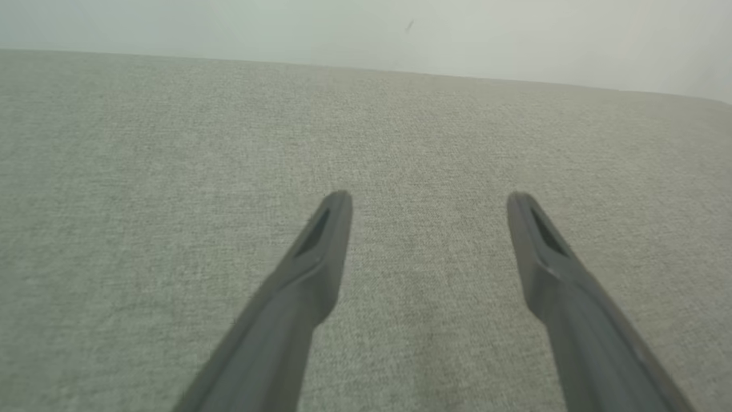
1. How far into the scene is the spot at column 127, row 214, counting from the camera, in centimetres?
16.4 cm.
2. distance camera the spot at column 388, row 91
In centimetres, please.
29.3 cm.
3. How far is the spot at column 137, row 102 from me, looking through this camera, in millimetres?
231 mm.
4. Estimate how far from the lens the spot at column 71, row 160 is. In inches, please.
7.3 in.
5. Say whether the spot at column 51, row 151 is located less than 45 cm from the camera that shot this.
Yes.
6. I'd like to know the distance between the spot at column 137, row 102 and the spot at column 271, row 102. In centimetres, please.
7.3 cm.
